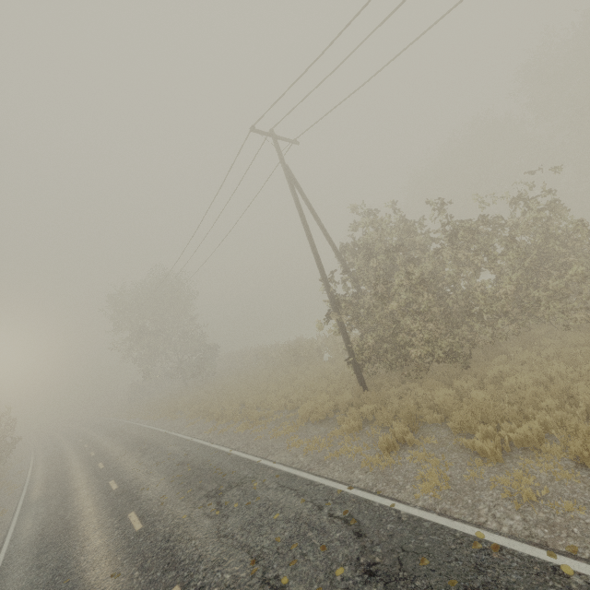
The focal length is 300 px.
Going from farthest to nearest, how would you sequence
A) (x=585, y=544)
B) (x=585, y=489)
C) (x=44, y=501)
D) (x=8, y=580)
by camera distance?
(x=44, y=501) → (x=8, y=580) → (x=585, y=489) → (x=585, y=544)

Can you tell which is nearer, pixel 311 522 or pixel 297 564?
pixel 297 564

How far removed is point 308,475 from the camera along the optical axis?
8.09 m

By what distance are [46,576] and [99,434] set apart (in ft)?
73.4

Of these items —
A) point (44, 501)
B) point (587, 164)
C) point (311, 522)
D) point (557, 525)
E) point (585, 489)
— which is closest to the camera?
point (557, 525)

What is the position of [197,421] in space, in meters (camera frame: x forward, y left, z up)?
(18.88, 6.22, -8.11)

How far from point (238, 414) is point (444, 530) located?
1269 cm

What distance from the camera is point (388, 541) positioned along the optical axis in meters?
5.12

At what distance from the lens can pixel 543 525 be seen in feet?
15.0

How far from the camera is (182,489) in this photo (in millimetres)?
9961

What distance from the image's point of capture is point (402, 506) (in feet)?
19.1

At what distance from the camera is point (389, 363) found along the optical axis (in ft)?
40.7

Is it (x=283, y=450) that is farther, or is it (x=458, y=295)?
(x=458, y=295)

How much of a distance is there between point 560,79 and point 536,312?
99.2 ft

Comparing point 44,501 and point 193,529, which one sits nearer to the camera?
point 193,529

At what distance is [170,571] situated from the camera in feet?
20.9

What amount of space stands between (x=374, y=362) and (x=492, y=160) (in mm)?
32459

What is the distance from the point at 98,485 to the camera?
13555mm

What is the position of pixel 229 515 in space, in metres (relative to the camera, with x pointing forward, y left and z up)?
(7.52, 1.68, -5.62)
